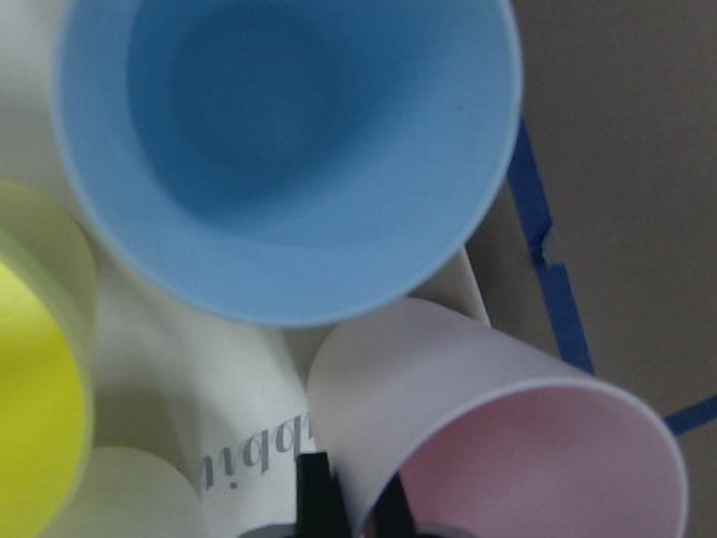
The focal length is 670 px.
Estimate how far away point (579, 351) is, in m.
0.230
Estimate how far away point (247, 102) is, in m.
0.182
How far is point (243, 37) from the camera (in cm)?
17.7
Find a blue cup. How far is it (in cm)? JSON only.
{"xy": [288, 80], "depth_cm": 18.2}
